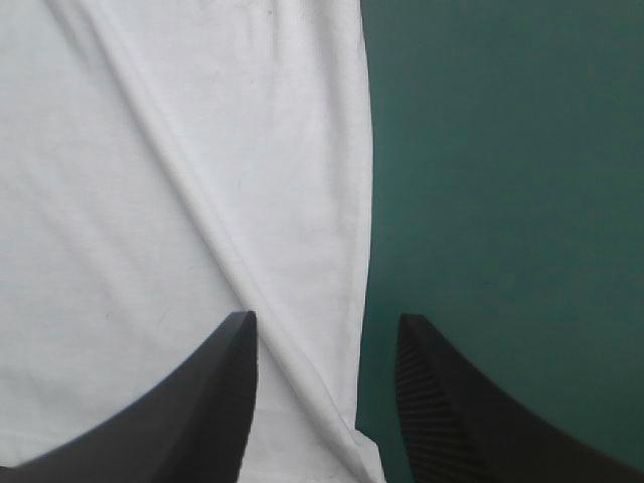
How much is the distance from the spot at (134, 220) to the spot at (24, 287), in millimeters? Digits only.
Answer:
83
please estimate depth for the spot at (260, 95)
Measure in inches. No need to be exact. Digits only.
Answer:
13
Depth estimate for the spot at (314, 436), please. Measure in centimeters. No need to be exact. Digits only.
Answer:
30
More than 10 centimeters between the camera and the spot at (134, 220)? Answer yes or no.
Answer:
yes
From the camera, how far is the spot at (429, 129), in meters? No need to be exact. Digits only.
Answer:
0.32
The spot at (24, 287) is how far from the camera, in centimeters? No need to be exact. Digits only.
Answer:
32
